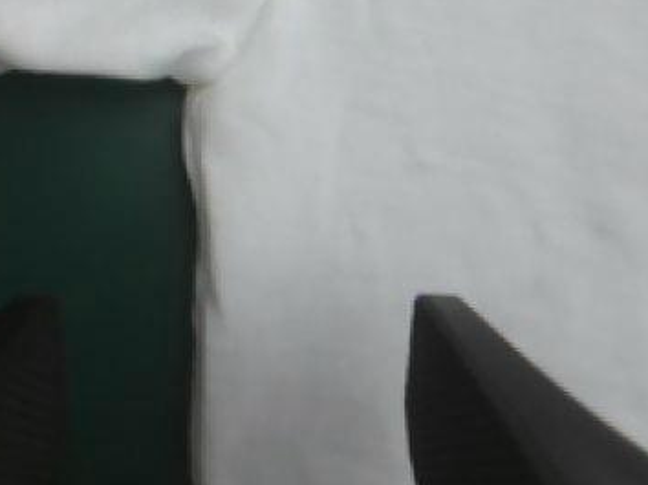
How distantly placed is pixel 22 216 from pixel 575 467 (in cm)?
8.5

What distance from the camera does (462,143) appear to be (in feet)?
0.484

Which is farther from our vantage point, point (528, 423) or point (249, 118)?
point (249, 118)

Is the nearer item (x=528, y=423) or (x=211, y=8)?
(x=528, y=423)

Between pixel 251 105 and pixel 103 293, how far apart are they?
3.6 centimetres

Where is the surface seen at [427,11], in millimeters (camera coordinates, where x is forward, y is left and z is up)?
(146, -17, 38)

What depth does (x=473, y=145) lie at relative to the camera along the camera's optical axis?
0.148 m

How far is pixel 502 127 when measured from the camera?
14.9cm

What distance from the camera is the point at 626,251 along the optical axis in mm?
154

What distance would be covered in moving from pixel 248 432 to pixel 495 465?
2.13 inches

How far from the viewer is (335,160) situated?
0.142 metres

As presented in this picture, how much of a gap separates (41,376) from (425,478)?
48 mm

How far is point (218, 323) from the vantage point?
0.453 ft

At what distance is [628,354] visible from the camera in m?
0.154

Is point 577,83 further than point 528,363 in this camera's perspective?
Yes

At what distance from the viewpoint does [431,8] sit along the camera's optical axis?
147 millimetres

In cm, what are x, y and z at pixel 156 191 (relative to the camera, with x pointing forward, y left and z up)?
(13.6, 2.5, 0.8)

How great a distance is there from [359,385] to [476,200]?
0.034m

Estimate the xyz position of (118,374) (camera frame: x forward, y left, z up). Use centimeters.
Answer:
(13.5, 3.0, -1.9)

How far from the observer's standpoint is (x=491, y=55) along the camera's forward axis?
149 mm

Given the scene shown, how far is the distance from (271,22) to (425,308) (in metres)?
0.053
